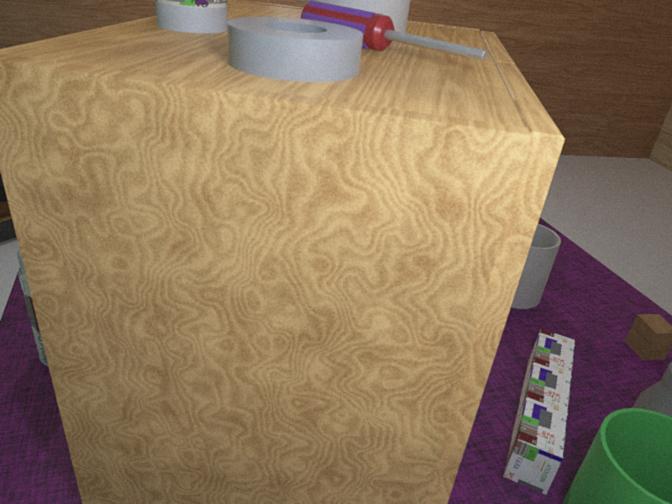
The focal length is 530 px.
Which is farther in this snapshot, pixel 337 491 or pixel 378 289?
pixel 337 491

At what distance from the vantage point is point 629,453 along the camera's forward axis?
41.6cm

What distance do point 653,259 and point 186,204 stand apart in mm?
2527

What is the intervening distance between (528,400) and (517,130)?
339 millimetres

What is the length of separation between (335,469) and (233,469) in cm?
6.9

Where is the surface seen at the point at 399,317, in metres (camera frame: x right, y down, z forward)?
(0.031, 0.032, 0.258)

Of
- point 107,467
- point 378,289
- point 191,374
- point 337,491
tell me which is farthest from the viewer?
point 107,467

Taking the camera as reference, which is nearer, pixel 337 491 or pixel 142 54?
pixel 142 54

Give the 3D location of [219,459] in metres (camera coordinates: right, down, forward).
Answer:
(-0.075, 0.134, 0.337)

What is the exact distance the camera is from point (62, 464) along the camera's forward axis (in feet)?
1.415

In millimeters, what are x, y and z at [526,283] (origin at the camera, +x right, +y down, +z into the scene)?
(241, 40, 666)

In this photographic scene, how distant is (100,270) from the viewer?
278 mm

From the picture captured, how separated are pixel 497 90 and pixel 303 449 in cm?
23.3

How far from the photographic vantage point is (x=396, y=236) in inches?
9.33

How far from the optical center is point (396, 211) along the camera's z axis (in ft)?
0.758

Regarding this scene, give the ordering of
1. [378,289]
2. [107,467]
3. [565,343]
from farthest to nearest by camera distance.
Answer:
1. [565,343]
2. [107,467]
3. [378,289]

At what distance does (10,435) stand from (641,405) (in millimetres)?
527

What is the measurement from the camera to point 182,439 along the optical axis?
1.096ft

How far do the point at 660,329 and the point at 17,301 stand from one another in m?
0.741

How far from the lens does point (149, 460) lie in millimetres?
351

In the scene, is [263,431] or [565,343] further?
[565,343]

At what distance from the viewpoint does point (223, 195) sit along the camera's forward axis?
0.242m

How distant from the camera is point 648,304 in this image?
2.374 ft
